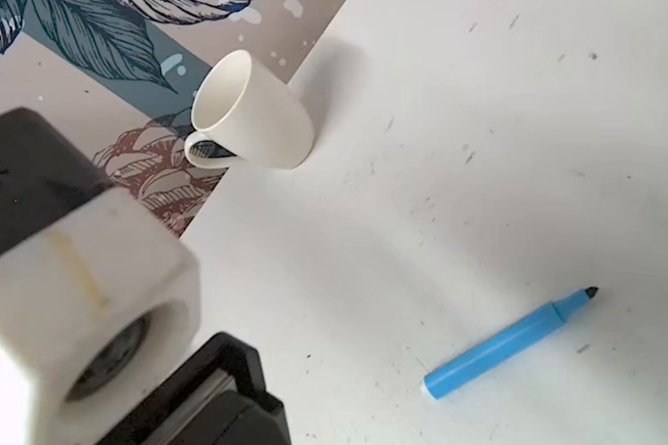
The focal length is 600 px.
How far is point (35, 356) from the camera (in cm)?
8.1
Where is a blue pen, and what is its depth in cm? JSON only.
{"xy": [542, 323], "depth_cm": 35.2}
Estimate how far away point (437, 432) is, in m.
0.377
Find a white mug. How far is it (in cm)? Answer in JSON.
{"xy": [251, 114], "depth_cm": 53.7}
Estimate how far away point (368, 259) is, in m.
0.481
